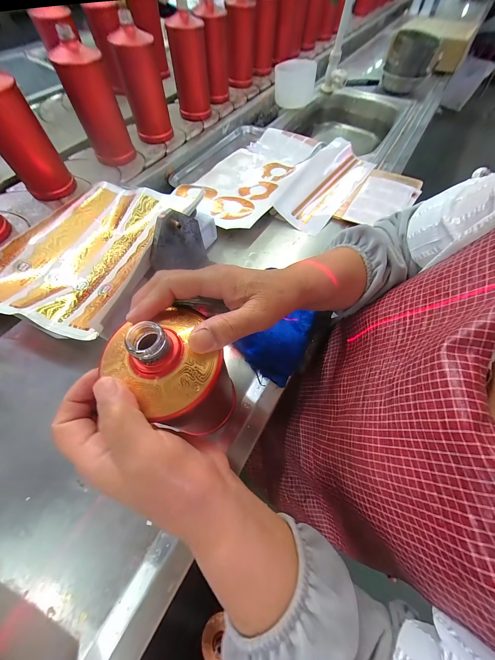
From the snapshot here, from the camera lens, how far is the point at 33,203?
46.4 centimetres

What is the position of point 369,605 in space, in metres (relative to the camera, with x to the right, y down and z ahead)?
(0.097, 0.218, 0.180)

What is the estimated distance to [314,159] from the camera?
0.547 metres

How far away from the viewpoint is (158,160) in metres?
0.558

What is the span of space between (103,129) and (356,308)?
62.2cm

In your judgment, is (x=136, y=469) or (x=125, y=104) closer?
(x=136, y=469)

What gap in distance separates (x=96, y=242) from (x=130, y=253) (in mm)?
73

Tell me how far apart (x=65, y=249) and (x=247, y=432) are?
40.6cm

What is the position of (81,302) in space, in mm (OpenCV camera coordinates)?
(-235, -40, 321)

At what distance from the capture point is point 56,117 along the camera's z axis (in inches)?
25.98

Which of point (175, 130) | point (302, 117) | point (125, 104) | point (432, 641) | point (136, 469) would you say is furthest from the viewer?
point (302, 117)

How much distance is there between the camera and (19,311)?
0.967 ft

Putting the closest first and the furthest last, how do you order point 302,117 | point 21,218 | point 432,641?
point 432,641, point 21,218, point 302,117

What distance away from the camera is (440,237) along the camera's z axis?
22.5 cm

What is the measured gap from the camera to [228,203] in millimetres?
495

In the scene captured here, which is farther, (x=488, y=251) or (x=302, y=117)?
(x=302, y=117)

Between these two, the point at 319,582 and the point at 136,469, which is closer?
the point at 136,469

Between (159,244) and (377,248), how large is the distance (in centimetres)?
27.1

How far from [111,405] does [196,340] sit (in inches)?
2.46

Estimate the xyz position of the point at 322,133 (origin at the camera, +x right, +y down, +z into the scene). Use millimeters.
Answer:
(280, -736, 852)

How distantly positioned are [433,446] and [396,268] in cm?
18.2

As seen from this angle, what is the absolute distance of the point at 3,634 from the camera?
0.210m

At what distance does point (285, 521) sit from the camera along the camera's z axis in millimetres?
188
